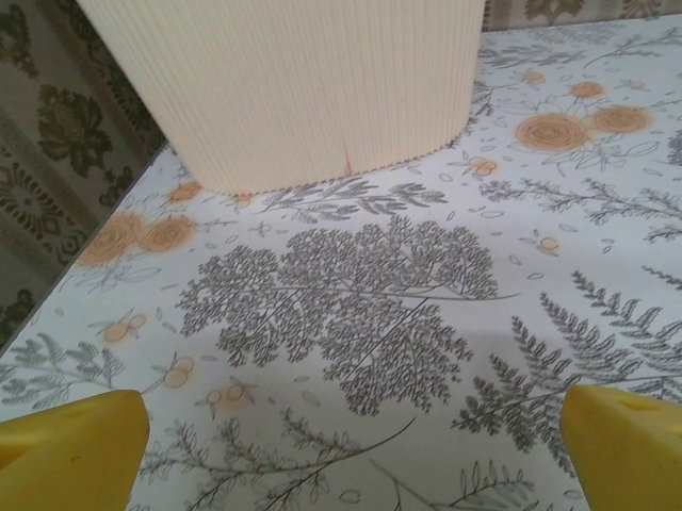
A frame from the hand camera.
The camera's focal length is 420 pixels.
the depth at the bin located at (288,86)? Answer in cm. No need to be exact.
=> Somewhere near 21 centimeters.
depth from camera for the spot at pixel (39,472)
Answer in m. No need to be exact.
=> 0.06 meters.
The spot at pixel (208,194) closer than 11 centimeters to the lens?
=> No.
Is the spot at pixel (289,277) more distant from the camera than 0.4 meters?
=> No.
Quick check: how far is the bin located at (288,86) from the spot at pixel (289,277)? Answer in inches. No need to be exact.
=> Approximately 4 inches.
